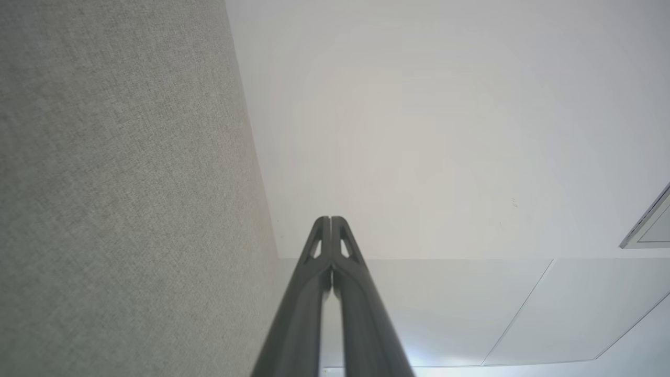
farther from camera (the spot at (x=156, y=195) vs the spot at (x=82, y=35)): The spot at (x=156, y=195).
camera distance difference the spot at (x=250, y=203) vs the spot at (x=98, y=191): 224mm.
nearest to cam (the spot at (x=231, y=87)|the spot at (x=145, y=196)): The spot at (x=145, y=196).
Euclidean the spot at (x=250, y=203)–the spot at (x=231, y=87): 154mm.
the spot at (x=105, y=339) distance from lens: 136mm.
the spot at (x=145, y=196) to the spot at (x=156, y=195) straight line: 10mm.
